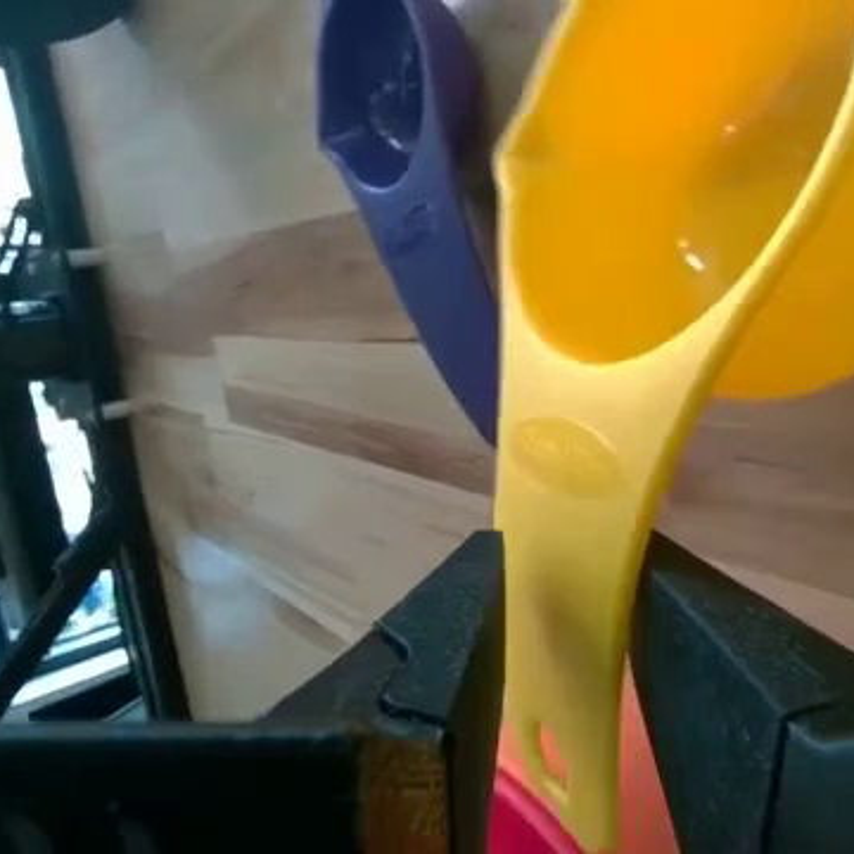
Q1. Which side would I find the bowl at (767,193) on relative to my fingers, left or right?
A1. right

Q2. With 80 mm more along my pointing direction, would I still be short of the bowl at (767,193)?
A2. no

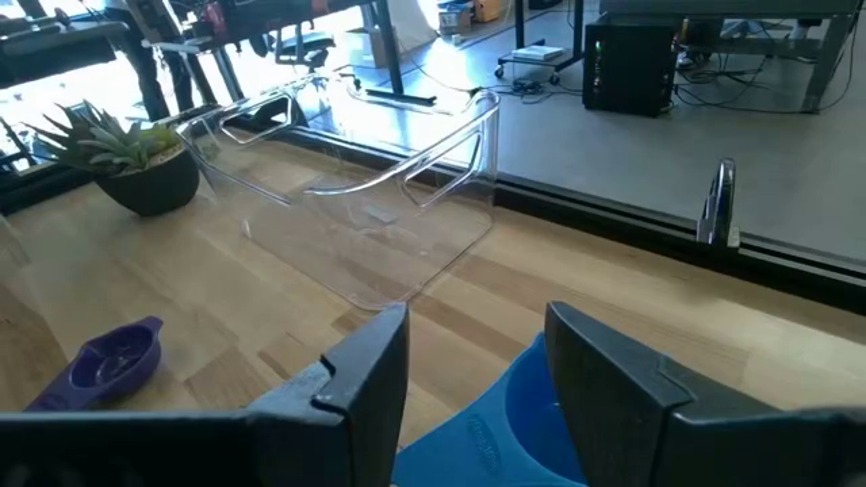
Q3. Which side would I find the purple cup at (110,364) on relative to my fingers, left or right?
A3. left

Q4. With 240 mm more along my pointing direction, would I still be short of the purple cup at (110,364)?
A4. no

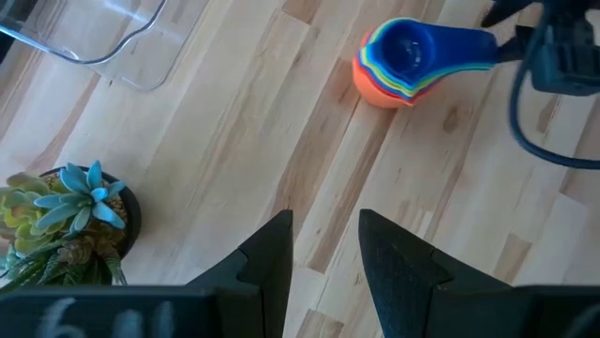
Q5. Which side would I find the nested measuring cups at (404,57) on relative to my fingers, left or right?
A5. right

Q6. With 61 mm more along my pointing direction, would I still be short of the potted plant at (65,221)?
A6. yes

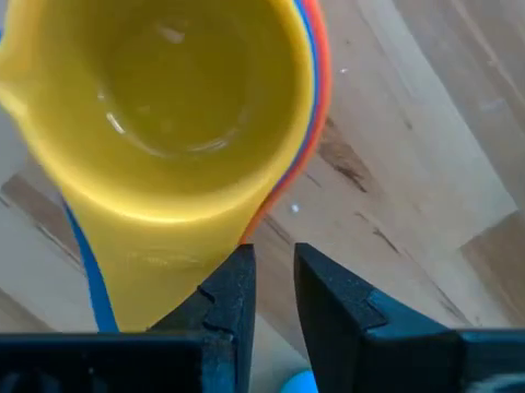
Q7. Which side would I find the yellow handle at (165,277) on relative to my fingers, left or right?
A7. left

